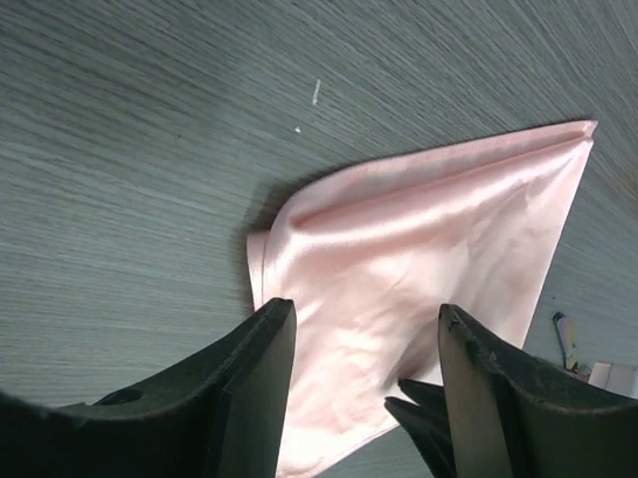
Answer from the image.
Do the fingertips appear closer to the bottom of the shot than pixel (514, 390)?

No.

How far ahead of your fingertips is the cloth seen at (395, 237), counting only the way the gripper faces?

Estimated 9.2 centimeters.

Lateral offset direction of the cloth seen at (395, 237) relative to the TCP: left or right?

From what I can see, right.

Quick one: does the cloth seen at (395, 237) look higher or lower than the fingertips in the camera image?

The cloth seen at (395, 237) is higher in the camera image.

